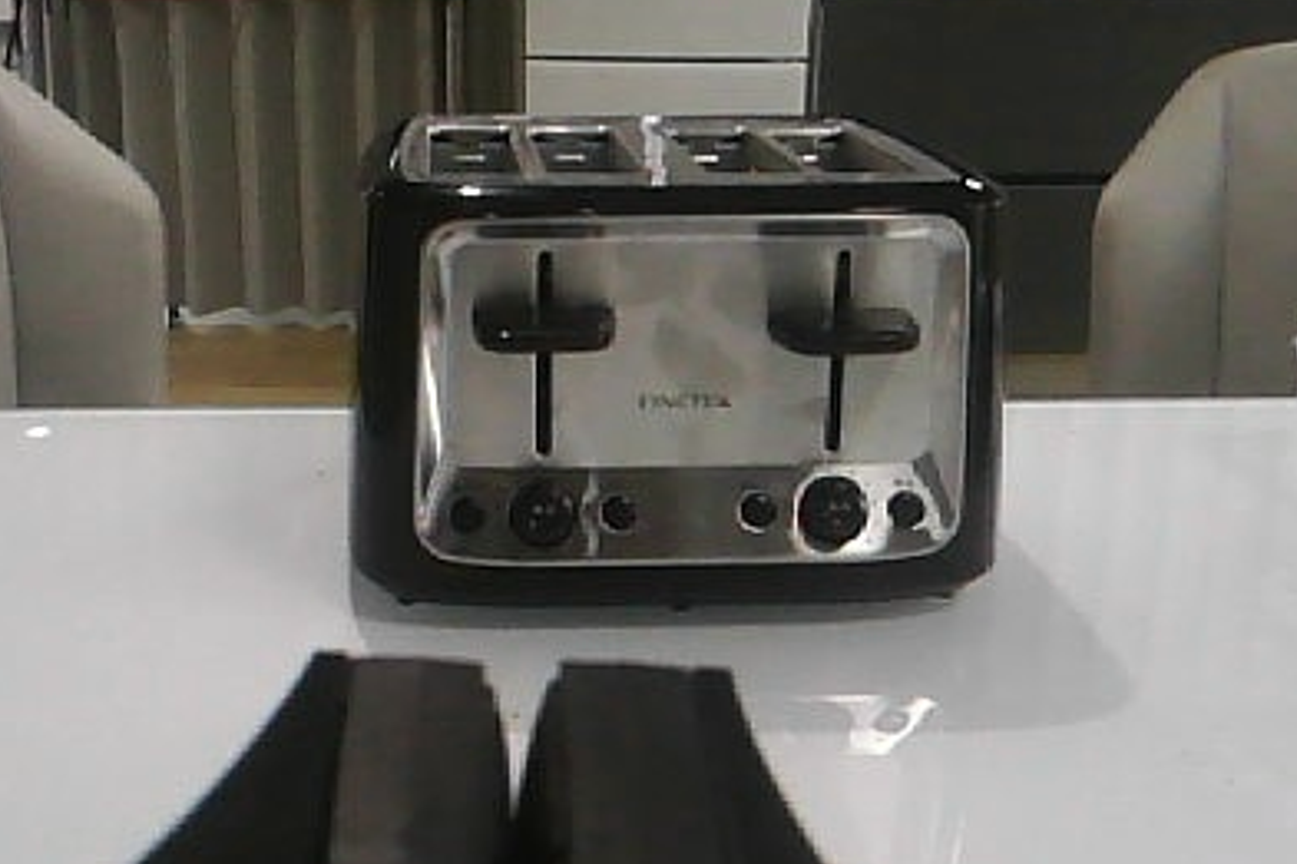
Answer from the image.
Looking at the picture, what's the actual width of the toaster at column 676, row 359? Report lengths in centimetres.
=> 24.6 cm
